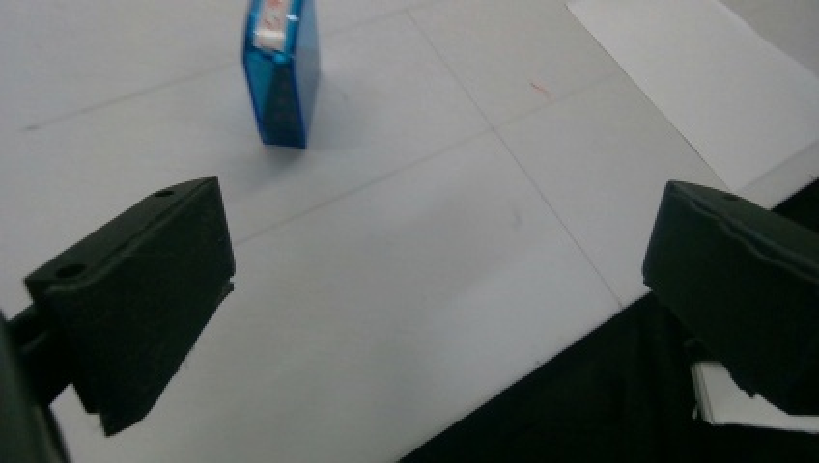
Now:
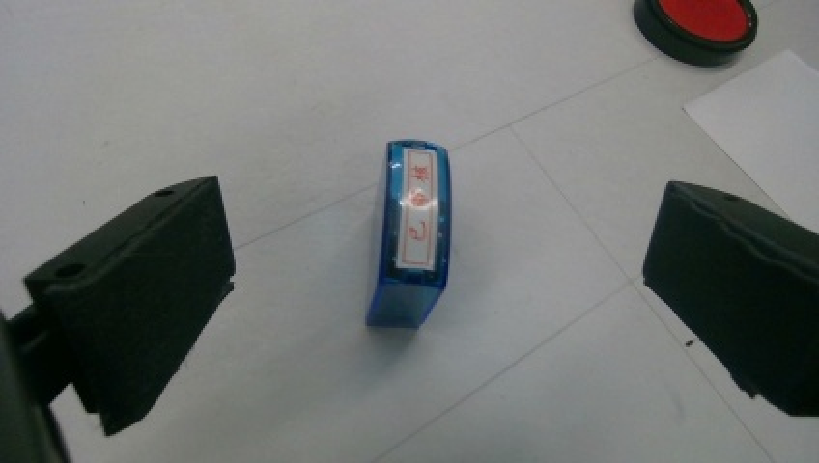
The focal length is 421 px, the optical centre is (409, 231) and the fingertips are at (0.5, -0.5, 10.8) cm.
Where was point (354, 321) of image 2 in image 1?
[254, 140]
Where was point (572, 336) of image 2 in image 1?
[435, 163]
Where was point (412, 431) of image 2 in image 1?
[291, 216]
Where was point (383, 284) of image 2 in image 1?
[246, 63]
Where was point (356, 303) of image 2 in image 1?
[257, 128]
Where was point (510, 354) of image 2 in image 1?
[381, 170]
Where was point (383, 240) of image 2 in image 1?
[246, 31]
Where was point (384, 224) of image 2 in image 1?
[249, 22]
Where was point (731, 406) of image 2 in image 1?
[563, 222]
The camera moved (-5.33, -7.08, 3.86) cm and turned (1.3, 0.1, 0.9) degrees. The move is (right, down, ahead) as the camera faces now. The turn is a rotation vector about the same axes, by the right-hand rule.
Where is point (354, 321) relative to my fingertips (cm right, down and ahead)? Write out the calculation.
Match in image 1: (254, 140)
Lens distortion: small
With the camera's turn undone = (254, 140) rotated by (-1.3, -0.1, -0.9) degrees = (253, 152)
Disparity in y = 152 - 321 = -169 px
Pixels from centre = 152 - 231 = -79 px
Depth = (focal length * move down - pixels from centre * move ahead) / disparity = (421 * (-7.08) - (-79) * 3.86) / (-169) = (-2980.68 - (-304.94)) / (-169) = -2675.74 / (-169) = 15.8 cm
Right of the camera = (x - centre x) * depth / focal length = (354 - 409) * 15.8 / 421 = -2.1 cm
Down from the camera = (y - centre y) * depth / focal length = (321 - 231) * 15.8 / 421 = 3.4 cm
From the fingertips = (right, down, depth) - fingertips = (-2.1, 3.4, 15.8) - (0.5, -0.5, 10.8) = (-2.6, 3.9, 5.0) cm
If I closed now, would that point be between the fingertips? no
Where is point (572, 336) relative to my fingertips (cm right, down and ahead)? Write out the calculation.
Match in image 1: (435, 163)
Lens distortion: small
With the camera's turn undone = (435, 163) rotated by (-1.3, -0.1, -0.9) degrees = (433, 172)
Disparity in y = 172 - 336 = -164 px
Pixels from centre = 172 - 231 = -59 px
Depth = (focal length * move down - pixels from centre * move ahead) / disparity = (421 * (-7.08) - (-59) * 3.86) / (-164) = (-2980.68 - (-227.74)) / (-164) = -2752.94 / (-164) = 16.8 cm
Right of the camera = (x - centre x) * depth / focal length = (572 - 409) * 16.8 / 421 = 6.5 cm
Down from the camera = (y - centre y) * depth / focal length = (336 - 231) * 16.8 / 421 = 4.2 cm
From the fingertips = (right, down, depth) - fingertips = (6.5, 4.2, 16.8) - (0.5, -0.5, 10.8) = (6.0, 4.7, 6.0) cm
If I closed now, would that point be between the fingertips? no
